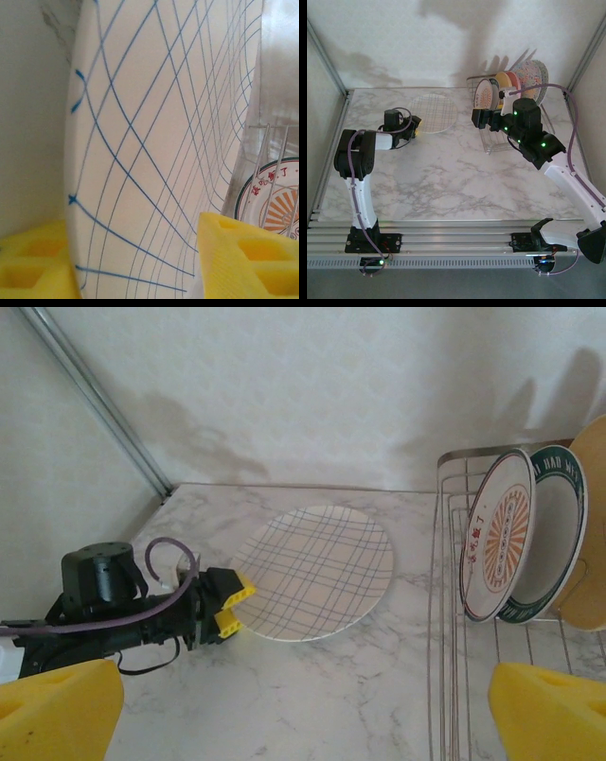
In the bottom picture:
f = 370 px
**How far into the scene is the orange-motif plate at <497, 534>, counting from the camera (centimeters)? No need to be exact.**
I'd say 40 cm.

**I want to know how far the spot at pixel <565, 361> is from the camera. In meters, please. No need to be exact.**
The depth is 0.39 m.

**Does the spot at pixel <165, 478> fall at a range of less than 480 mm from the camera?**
Nope.

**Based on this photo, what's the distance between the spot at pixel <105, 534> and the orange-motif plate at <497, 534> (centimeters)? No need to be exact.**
75 cm

